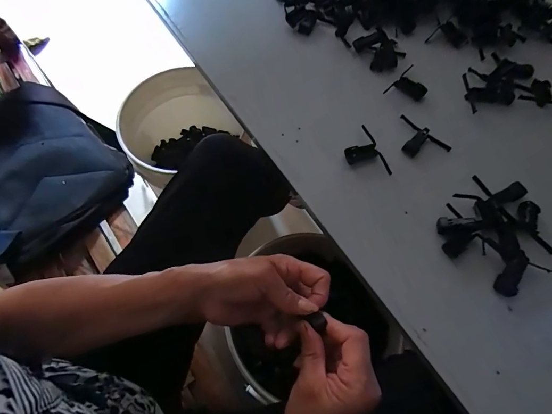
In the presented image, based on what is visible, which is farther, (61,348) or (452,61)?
(452,61)

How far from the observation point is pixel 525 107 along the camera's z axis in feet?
1.66

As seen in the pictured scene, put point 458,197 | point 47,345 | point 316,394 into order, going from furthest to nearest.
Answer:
point 458,197 > point 47,345 > point 316,394

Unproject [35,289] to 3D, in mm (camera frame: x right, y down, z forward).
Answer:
(-226, 78, 309)

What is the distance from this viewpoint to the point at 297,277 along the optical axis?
314 millimetres

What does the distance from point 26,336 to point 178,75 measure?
0.71m

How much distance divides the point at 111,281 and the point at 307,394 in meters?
0.21

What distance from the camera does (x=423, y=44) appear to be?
22.43 inches

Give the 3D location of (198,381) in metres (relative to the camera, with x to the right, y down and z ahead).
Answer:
(-0.134, 0.301, 0.564)

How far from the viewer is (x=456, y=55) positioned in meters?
0.56

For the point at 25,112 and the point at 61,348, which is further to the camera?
the point at 25,112

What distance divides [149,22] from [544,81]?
1.36 m

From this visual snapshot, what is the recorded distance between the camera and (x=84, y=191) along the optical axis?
68.3 centimetres

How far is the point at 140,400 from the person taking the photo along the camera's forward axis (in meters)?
0.36

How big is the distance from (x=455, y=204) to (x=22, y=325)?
18.94 inches

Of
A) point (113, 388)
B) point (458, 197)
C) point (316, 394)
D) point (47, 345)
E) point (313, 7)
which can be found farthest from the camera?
point (313, 7)

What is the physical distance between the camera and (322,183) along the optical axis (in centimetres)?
45.2

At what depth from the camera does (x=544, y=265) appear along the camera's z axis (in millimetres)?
392

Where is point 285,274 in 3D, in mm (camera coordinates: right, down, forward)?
(9, 65, 312)

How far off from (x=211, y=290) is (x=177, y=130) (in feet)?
2.55

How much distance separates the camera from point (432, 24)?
58.0cm

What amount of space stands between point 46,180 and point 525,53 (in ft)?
3.09
